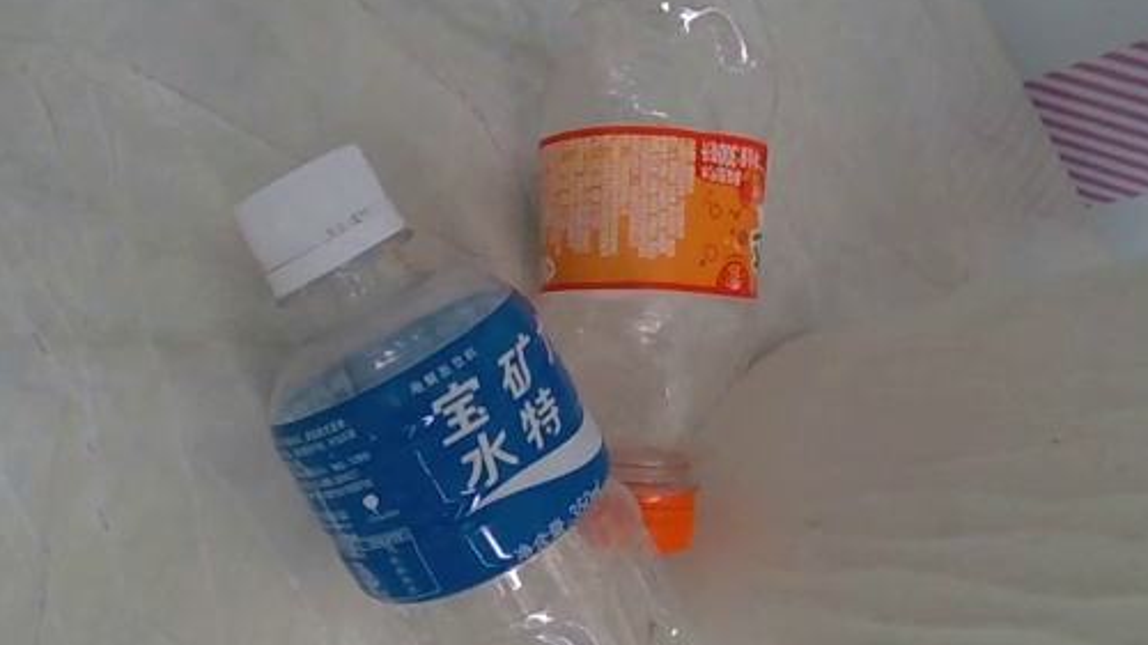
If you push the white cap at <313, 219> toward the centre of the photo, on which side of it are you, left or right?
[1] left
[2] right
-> 1
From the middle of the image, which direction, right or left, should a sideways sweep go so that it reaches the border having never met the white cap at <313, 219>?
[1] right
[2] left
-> 1
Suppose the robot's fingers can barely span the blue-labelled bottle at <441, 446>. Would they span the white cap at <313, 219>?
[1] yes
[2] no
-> 1
